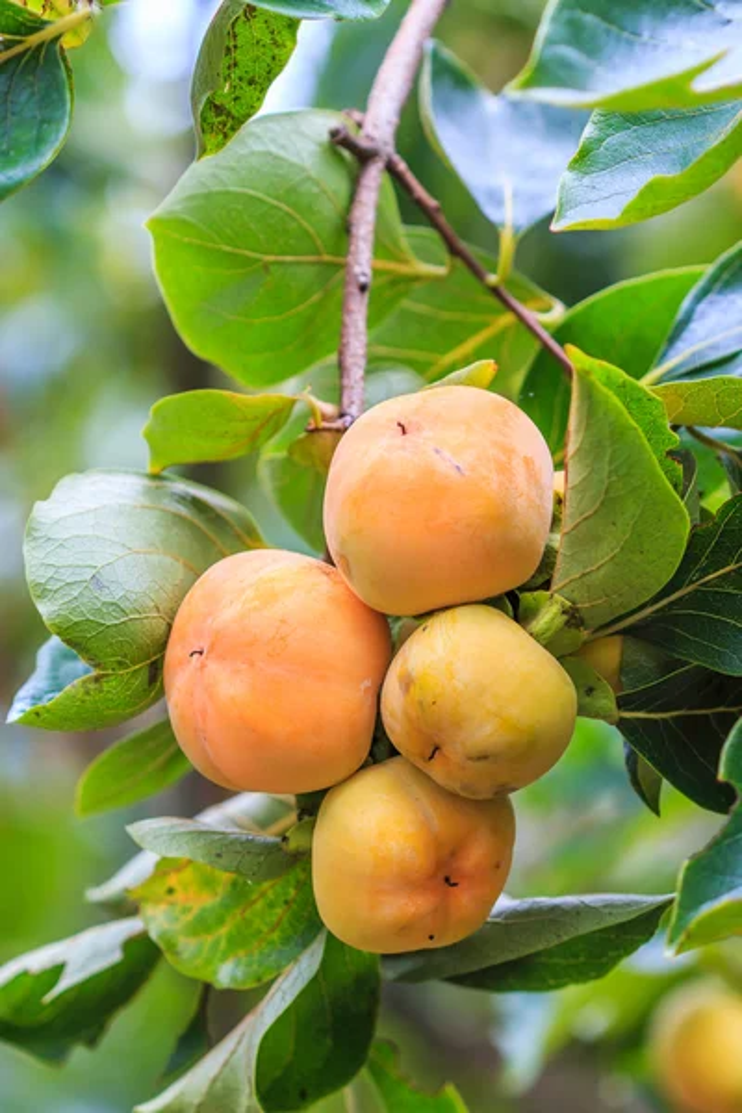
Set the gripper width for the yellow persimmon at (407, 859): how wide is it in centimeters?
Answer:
5.4 centimetres
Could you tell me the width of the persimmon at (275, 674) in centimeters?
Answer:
6.7 centimetres
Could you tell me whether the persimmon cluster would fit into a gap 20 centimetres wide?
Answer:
yes
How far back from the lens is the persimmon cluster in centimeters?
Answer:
50.2 centimetres
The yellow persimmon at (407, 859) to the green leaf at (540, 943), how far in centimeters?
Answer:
10.1 centimetres
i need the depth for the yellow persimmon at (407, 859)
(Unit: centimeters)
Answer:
51.2 centimetres
